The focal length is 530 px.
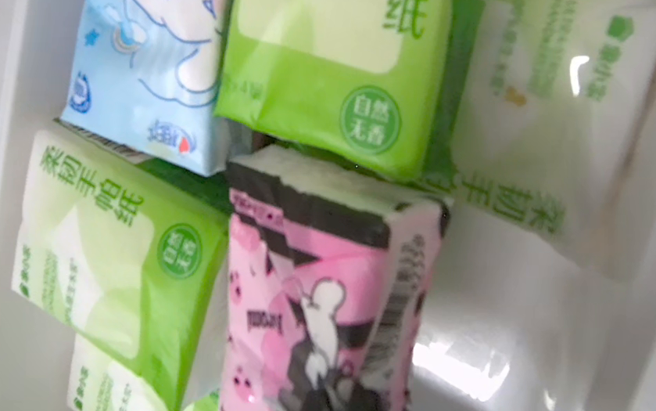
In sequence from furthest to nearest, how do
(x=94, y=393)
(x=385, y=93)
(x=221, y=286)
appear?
(x=94, y=393) → (x=221, y=286) → (x=385, y=93)

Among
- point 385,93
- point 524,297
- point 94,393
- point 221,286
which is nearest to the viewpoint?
point 385,93

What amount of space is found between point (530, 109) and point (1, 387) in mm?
179

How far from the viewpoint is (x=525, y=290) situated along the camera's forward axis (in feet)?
0.503

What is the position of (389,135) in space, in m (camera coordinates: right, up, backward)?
(0.012, 0.013, -0.099)

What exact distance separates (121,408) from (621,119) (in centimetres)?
17.1

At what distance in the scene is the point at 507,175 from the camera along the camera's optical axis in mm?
120

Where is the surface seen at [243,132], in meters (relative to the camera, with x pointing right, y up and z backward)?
(-0.020, 0.017, -0.123)

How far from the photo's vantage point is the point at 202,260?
128mm

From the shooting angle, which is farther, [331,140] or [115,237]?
[115,237]

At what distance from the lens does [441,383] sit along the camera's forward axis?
0.171 m

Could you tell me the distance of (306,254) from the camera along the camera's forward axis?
9.0 centimetres

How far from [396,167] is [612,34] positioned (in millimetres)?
52

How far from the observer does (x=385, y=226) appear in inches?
3.30

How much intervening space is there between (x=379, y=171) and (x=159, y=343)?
0.243 feet

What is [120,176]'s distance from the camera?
0.450 ft

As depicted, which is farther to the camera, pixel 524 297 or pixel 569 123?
pixel 524 297

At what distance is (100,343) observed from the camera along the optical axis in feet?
0.487

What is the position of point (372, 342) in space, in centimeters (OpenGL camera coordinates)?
(0.7, -2.0, -8.9)

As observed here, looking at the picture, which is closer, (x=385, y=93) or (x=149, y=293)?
(x=385, y=93)

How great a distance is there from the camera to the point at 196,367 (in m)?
0.136

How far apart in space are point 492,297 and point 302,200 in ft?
0.291

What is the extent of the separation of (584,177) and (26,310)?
0.168 metres
